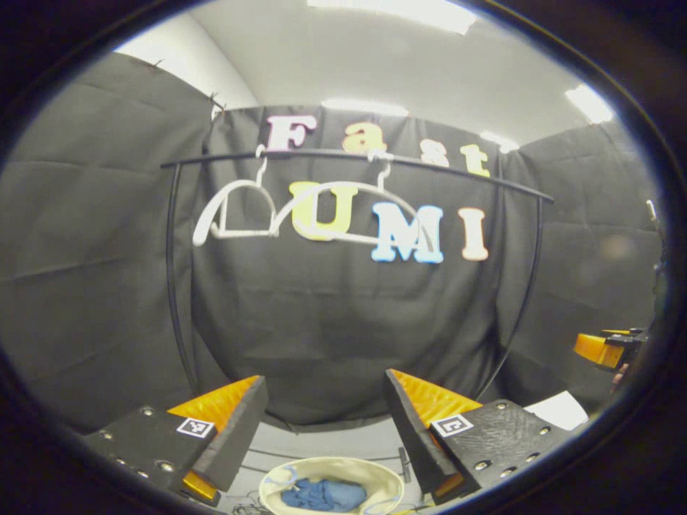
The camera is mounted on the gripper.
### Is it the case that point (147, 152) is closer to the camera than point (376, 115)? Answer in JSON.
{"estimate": true}

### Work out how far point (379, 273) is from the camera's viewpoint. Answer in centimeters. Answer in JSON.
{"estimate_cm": 116.0}

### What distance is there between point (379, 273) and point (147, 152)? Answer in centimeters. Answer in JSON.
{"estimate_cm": 137.7}

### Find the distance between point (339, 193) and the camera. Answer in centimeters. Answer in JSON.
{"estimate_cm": 117.8}

